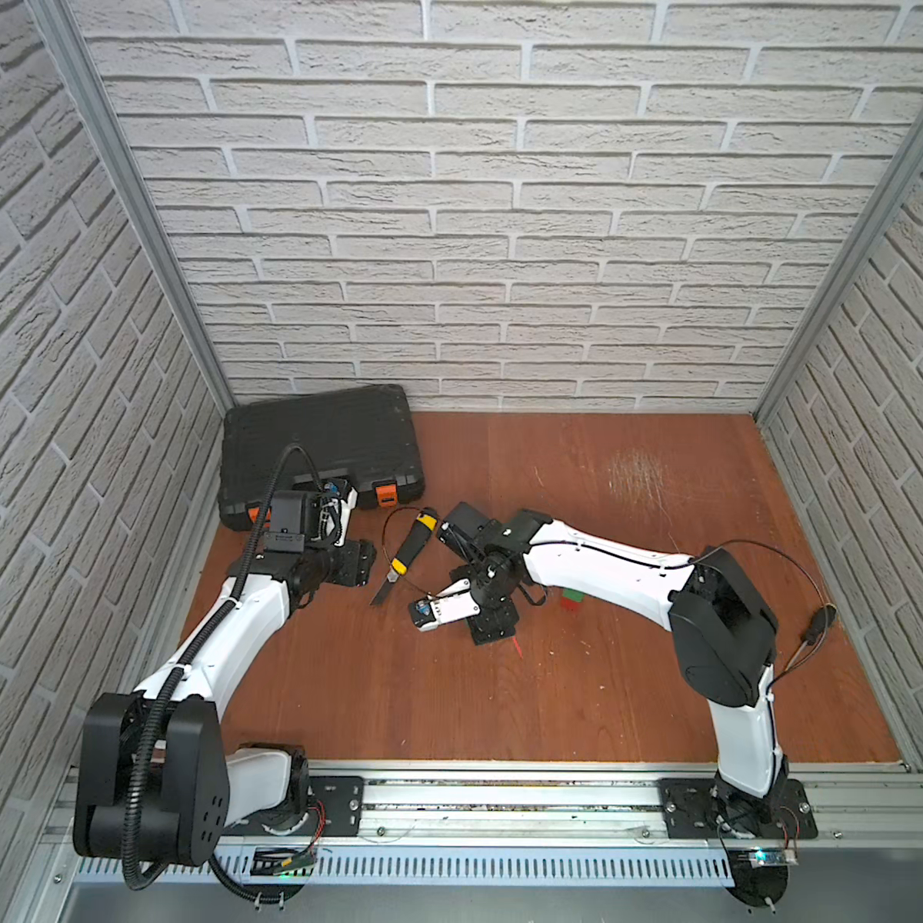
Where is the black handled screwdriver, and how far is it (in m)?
(826, 613), 0.910 m
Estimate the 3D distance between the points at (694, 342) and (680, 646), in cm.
79.9
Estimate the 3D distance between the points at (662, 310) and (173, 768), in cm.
104.2
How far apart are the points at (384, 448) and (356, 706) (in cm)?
46.4
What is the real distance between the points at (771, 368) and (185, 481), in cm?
122.7
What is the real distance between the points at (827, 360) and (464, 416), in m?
0.72
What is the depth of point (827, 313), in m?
1.03
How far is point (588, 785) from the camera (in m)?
0.79
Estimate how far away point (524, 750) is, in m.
0.81
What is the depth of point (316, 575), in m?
0.72
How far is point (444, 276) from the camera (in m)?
1.03
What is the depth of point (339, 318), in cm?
109.6
